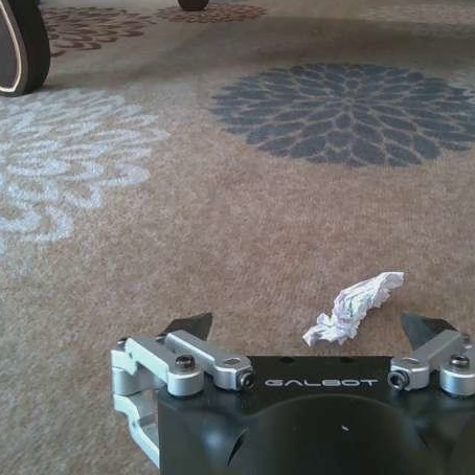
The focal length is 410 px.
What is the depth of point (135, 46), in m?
0.808
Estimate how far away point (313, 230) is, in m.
0.336
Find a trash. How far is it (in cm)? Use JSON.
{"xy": [354, 308], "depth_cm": 25.1}
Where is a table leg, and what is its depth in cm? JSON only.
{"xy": [9, 36], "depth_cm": 54.3}
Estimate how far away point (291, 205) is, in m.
0.365
